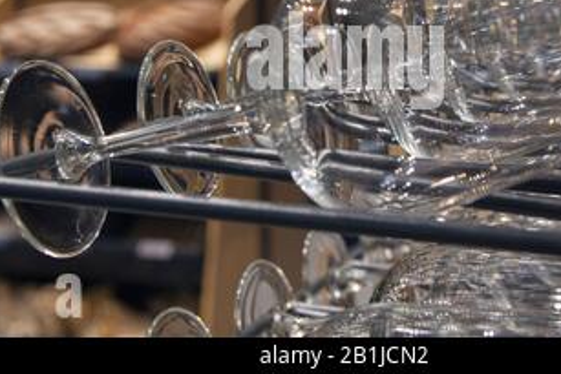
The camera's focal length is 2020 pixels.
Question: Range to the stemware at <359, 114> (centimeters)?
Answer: 63.9 cm

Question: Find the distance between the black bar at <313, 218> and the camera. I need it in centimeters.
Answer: 60.4 cm

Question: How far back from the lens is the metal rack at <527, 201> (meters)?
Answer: 0.667 m

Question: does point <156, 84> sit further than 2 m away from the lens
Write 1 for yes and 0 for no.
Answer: 0

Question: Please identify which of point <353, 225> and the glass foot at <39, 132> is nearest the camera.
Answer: point <353, 225>

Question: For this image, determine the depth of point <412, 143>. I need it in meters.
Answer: 0.639 m

